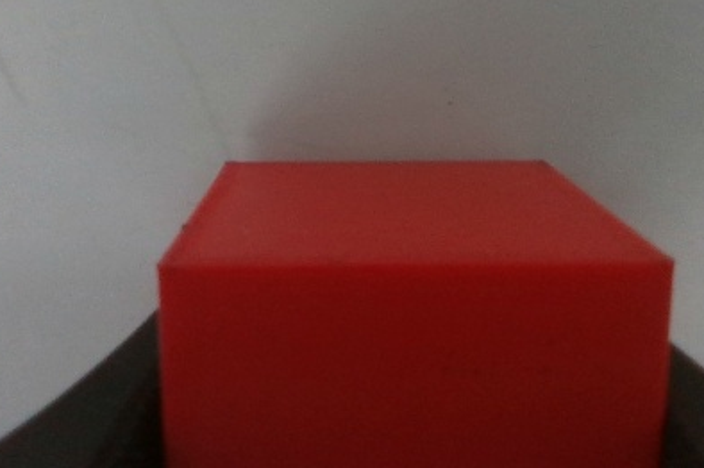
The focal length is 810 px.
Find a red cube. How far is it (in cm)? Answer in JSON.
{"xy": [413, 315], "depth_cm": 8.3}
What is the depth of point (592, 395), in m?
0.09
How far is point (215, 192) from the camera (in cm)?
11.1
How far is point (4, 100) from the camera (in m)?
0.12
